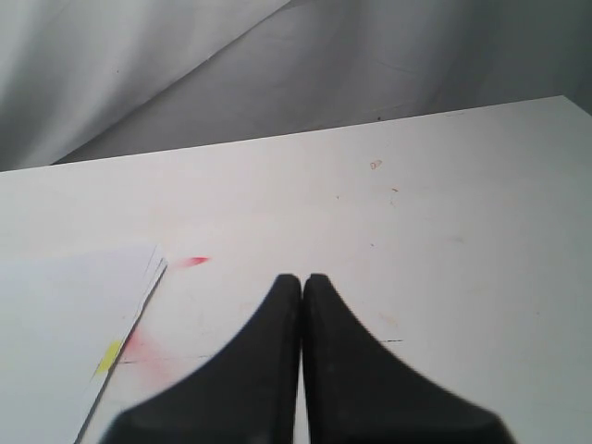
How far apart sideways are the gripper tips and the paper located at (70, 310), and in what direction in centimeters? -> left: 20.3
Would the hand remain short of the paper located at (70, 310) following a 60 cm forward move along its axis? (Y/N) -> N
